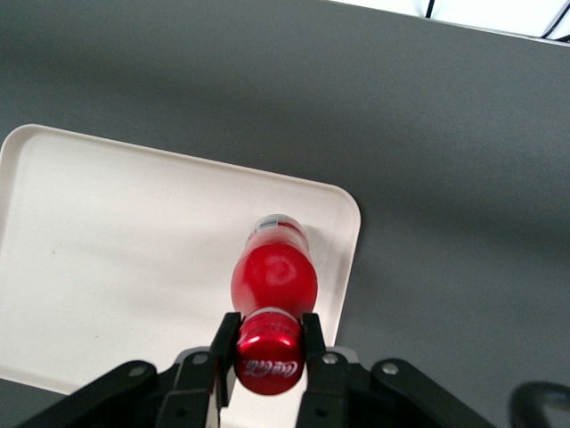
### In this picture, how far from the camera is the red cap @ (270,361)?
~121mm.

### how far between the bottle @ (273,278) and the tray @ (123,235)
~252mm.

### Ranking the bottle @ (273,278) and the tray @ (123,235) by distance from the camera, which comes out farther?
The tray.

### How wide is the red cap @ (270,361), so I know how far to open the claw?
~23mm.

